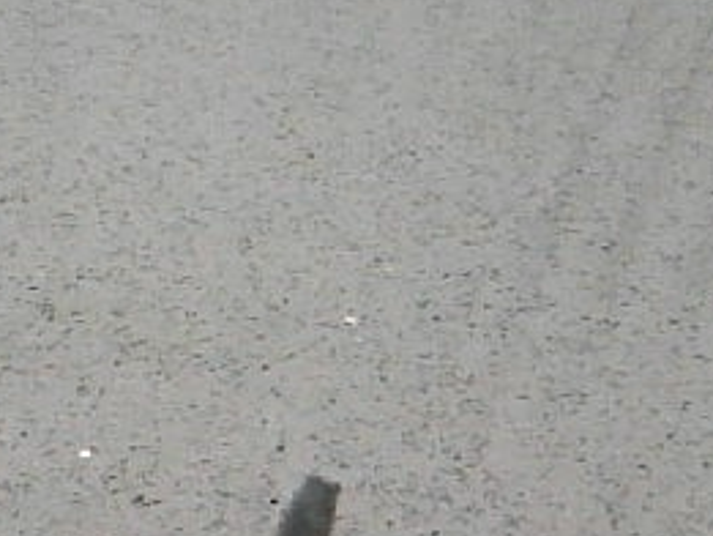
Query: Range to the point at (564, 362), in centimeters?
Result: 39.1 cm.
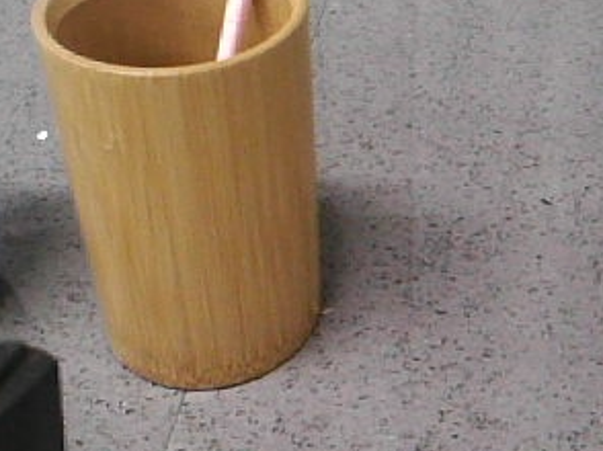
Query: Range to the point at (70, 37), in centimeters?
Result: 31.7 cm.
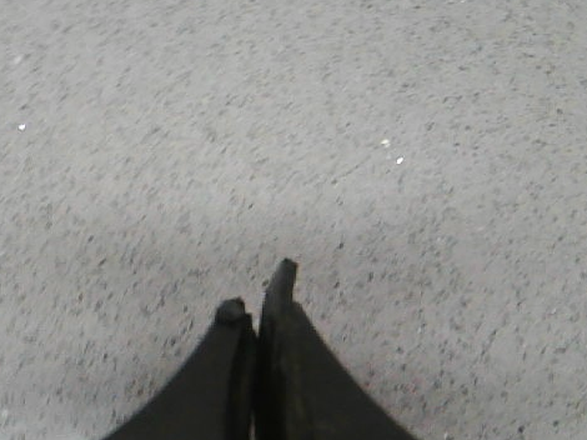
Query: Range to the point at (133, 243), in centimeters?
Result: 29.4 cm.
